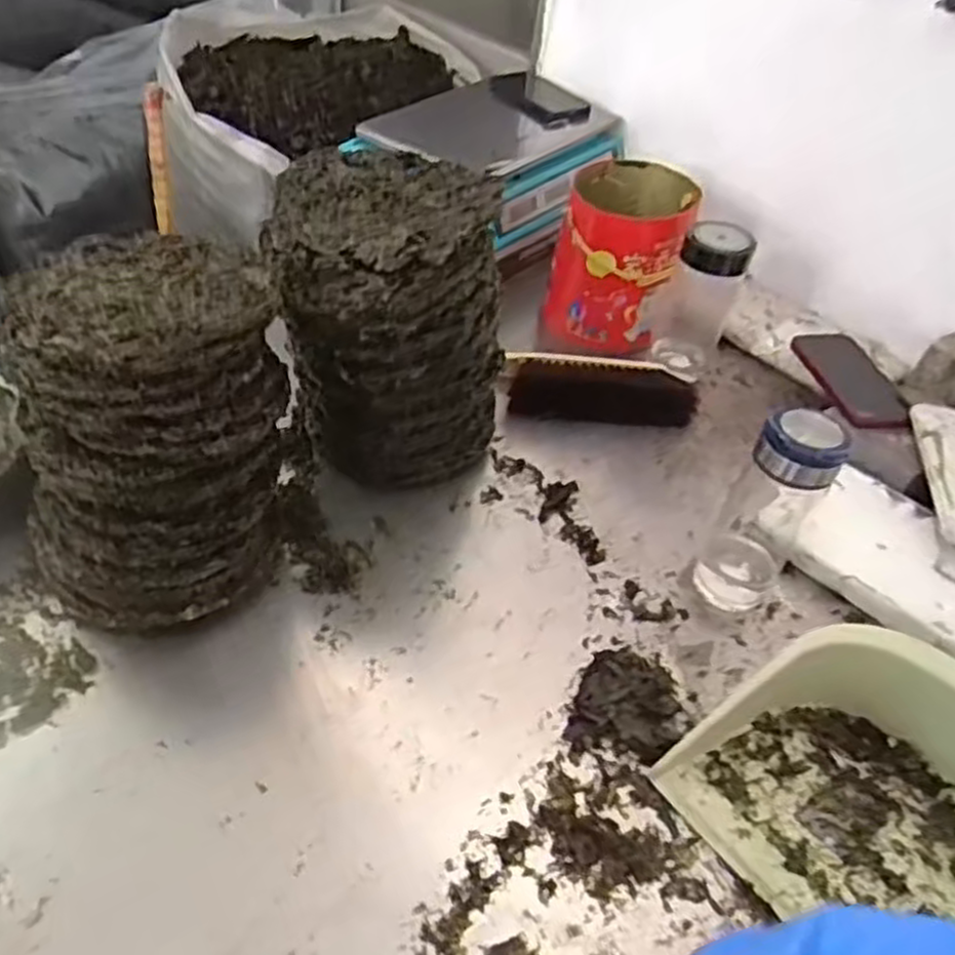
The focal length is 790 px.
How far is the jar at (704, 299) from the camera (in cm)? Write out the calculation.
Edges: (730, 222), (674, 369)
True span: about 19.2 cm
Apparent span = sqrt((730 - 674)^2 + (369 - 222)^2) = 157 px
Distance = focal length * true span / apparent span = 790 * 19.2 / 157 = 96.6 cm
